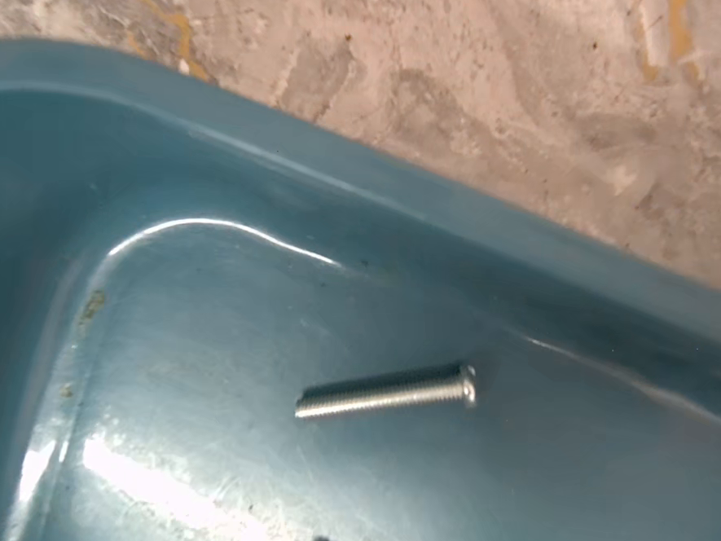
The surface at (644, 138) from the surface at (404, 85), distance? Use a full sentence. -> The surface at (404, 85) lies at a distance from the surface at (644, 138) of about 5.9 centimeters.
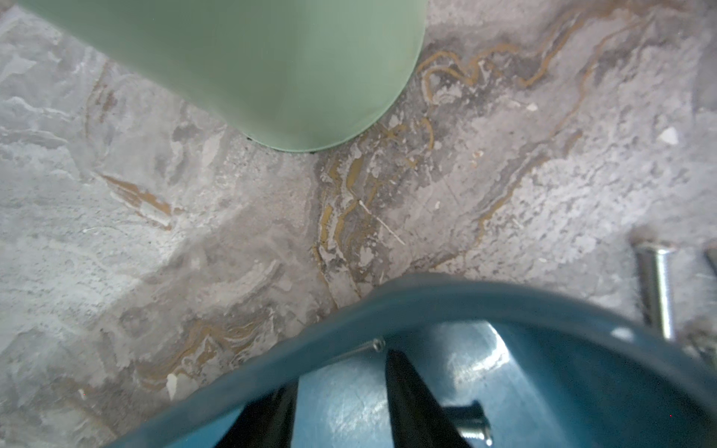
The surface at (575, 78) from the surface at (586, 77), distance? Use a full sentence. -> The surface at (586, 77) lies at a distance from the surface at (575, 78) of about 0.4 centimeters.
